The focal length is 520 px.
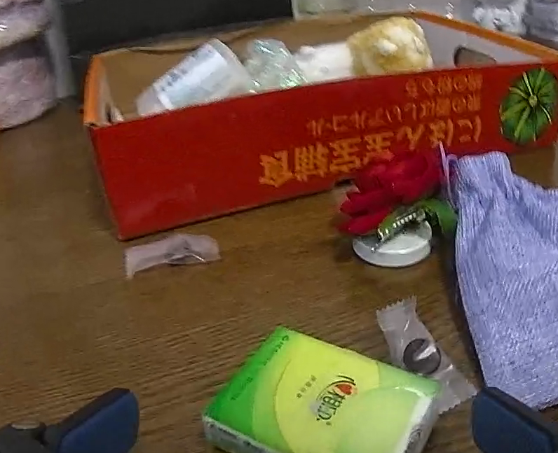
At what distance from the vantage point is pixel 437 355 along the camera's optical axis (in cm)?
18.8

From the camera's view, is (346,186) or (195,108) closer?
(195,108)

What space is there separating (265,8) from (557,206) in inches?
17.20

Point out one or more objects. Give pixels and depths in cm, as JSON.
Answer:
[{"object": "plush toy", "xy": [390, 47], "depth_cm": 39.8}, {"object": "green tissue pack", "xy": [330, 419], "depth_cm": 15.5}, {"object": "small pink wrapper", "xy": [169, 254], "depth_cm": 27.5}, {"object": "red cardboard box", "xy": [309, 145], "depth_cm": 30.1}, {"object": "red rose clip", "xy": [393, 194], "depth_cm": 23.3}, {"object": "wrapped candy", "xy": [421, 356], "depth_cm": 18.7}]

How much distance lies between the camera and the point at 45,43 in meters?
0.568

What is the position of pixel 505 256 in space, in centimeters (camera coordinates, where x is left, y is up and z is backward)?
(-9.7, -1.2, -21.0)

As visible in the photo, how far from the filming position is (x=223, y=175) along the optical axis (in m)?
0.294

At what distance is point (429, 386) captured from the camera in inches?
6.46

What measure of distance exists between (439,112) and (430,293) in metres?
0.137

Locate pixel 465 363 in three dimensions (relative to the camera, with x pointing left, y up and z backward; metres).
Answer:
(-0.074, -0.054, -0.194)

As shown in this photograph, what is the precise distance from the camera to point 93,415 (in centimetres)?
11.2

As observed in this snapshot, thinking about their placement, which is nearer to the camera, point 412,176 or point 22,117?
point 412,176

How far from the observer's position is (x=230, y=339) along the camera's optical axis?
0.223m

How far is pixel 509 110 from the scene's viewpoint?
1.094 feet

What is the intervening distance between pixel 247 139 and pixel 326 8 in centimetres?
46.1

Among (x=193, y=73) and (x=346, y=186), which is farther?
(x=193, y=73)

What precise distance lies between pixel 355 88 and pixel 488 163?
0.286ft

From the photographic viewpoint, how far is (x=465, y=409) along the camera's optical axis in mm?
175
